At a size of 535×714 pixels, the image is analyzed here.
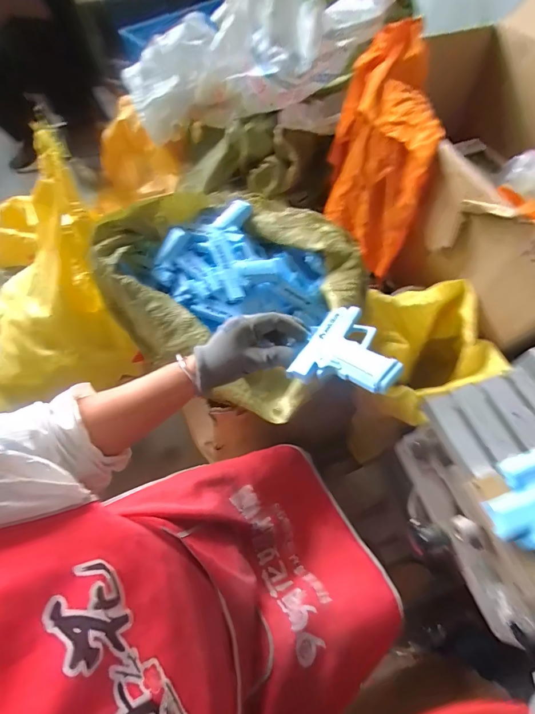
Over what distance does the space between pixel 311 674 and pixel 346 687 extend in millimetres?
57

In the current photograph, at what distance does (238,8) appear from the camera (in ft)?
2.845

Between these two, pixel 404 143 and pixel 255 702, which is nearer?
pixel 255 702

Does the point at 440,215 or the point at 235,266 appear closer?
the point at 235,266

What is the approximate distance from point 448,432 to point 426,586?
0.905 m

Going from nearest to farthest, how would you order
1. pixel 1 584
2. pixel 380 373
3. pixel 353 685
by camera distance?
pixel 1 584
pixel 380 373
pixel 353 685

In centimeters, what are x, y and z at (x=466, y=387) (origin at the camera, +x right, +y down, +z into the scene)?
(20.9, 3.1, 36.1)

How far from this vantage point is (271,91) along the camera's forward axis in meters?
0.924

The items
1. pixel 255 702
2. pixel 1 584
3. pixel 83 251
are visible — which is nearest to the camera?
pixel 1 584

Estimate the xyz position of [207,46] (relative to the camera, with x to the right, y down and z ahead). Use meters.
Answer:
(-0.163, -0.847, 0.941)

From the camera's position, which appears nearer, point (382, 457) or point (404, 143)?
point (404, 143)

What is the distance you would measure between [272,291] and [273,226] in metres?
0.135

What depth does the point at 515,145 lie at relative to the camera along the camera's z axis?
940 mm

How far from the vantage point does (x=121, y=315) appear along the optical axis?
0.708 meters

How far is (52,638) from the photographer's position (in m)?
0.189

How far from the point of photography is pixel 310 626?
48.8cm

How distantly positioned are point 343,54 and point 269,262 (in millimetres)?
655

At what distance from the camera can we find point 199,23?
955 millimetres

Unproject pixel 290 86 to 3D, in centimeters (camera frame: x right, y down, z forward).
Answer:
(5.9, -70.6, 90.0)

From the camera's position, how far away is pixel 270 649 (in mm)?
463

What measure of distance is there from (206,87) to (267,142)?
26.6cm

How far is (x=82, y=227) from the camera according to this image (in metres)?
0.665

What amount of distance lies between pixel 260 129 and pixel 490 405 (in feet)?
3.269
